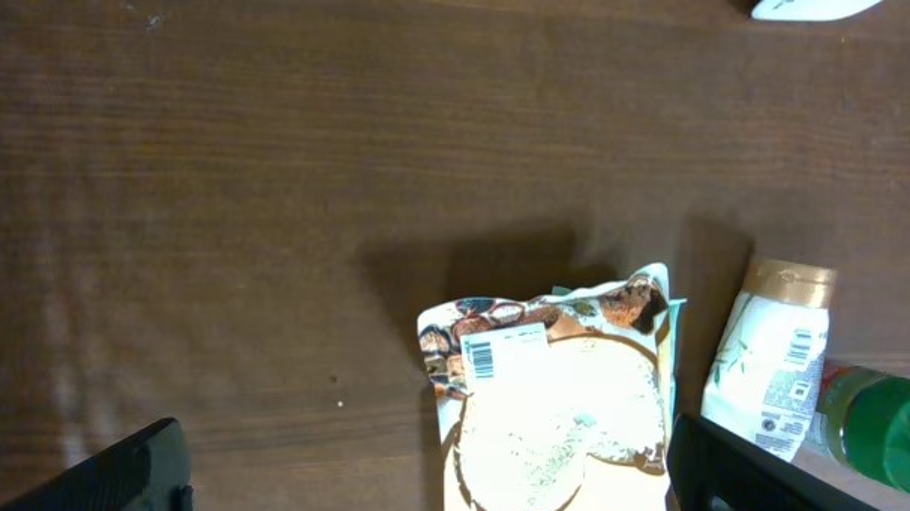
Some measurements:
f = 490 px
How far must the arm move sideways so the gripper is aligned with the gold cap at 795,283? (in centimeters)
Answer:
right 22.9 centimeters
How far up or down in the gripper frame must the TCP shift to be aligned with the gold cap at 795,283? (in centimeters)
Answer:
down 6.9 centimeters
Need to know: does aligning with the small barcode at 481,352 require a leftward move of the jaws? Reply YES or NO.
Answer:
NO
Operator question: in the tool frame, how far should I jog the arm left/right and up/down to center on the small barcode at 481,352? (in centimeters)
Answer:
right 2.9 centimeters, then down 9.3 centimeters
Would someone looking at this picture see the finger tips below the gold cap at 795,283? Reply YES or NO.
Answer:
YES
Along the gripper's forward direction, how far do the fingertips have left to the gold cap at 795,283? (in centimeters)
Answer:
19.9 centimeters
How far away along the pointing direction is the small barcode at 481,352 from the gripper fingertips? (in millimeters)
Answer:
159 millimeters
